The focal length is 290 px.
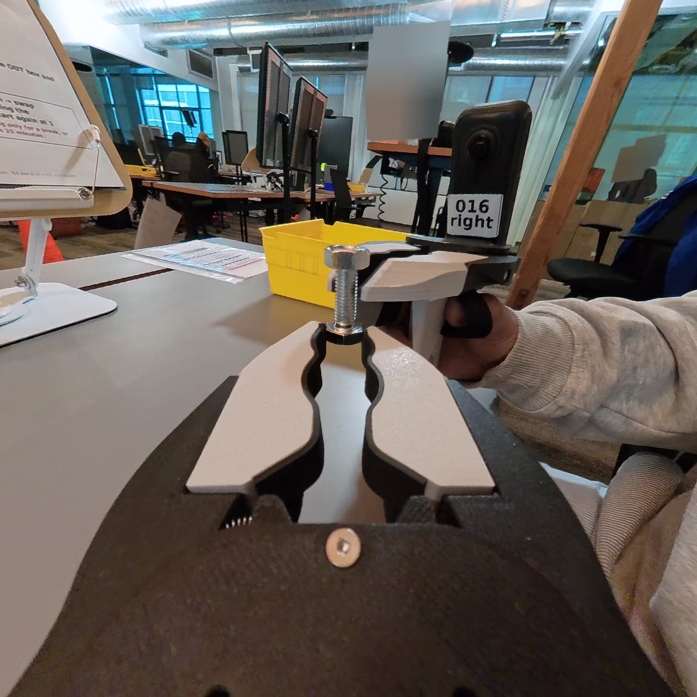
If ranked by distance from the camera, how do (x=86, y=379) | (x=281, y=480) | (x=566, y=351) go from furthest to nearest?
1. (x=86, y=379)
2. (x=566, y=351)
3. (x=281, y=480)

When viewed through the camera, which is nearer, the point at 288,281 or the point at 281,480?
the point at 281,480

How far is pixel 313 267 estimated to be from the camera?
433mm

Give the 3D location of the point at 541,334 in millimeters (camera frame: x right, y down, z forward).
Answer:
(159, -12, 240)

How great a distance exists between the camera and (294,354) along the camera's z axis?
10.5 centimetres

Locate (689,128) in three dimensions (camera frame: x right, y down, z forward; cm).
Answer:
(464.5, -299.7, 398.7)

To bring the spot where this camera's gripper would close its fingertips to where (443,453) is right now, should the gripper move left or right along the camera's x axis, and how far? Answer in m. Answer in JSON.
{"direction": "right", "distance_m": 0.024}

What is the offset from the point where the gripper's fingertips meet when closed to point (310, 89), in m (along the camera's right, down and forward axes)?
(-0.158, -1.065, 1.070)

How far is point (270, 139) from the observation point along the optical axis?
103.0cm

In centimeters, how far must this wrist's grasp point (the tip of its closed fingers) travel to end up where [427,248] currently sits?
9.8

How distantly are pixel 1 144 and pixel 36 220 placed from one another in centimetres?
7.7

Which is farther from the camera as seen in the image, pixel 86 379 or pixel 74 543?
pixel 86 379

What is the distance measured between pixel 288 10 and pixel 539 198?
176.67 inches

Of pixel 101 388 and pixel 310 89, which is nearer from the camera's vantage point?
pixel 101 388

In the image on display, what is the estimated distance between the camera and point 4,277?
44.5 centimetres

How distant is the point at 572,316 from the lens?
0.252 m

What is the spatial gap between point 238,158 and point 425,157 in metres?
2.653

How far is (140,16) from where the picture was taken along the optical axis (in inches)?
178.23

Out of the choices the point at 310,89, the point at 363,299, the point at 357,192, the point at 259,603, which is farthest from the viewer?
the point at 357,192

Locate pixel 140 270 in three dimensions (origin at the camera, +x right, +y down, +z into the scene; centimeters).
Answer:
(-38.1, -14.2, 53.6)

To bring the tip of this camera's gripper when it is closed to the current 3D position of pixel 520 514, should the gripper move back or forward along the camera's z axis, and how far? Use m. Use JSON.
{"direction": "back", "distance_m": 0.086}

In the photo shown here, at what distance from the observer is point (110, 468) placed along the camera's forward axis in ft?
0.644

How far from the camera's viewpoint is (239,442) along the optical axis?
7.3 cm

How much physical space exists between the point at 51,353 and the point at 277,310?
251mm

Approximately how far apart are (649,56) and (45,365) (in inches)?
259.03

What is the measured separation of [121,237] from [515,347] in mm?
4439

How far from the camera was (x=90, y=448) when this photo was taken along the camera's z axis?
0.208 m
